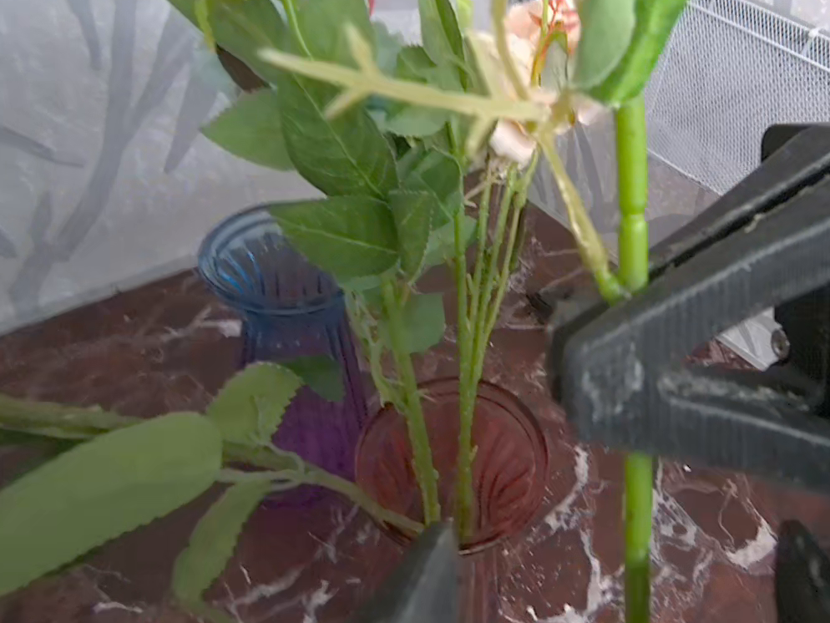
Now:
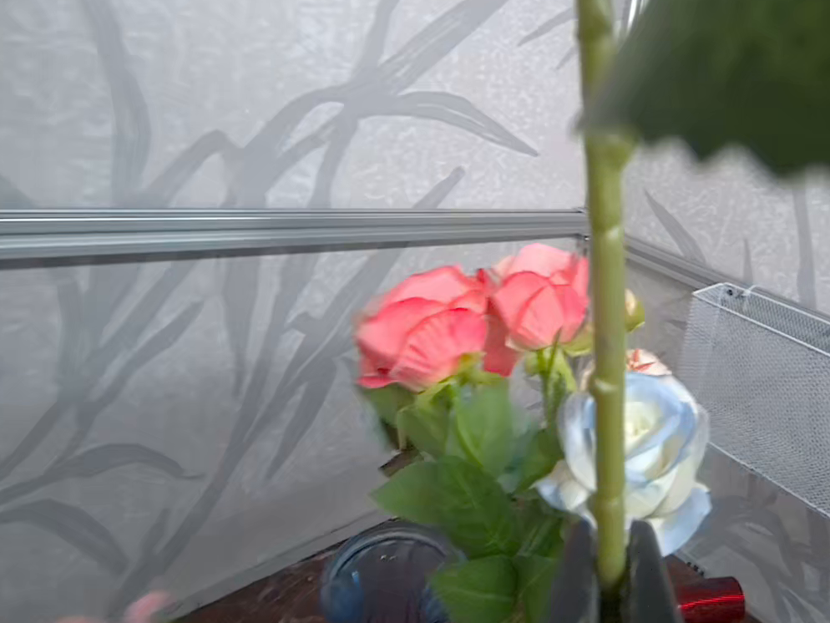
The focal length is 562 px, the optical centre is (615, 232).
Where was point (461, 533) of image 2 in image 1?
[317, 171]
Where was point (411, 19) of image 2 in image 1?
out of view
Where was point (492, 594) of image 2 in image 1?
[363, 241]
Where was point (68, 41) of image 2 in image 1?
out of view
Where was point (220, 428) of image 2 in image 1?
[88, 109]
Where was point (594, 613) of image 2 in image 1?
on the gripper
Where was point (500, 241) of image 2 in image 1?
out of view
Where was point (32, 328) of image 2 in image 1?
out of view
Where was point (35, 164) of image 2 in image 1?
out of view
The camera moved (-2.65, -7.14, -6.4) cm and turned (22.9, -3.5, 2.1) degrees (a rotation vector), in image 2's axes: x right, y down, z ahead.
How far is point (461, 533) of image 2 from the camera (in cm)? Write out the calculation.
Match in image 1: (317, 171)
Lens distortion: small, but non-square pixels can throw off triangulation
Depth by eye ≈ 28.7 cm
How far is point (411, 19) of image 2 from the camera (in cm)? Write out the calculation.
Match in image 1: out of view, so can't triangulate
Depth by eye ≈ 63.5 cm
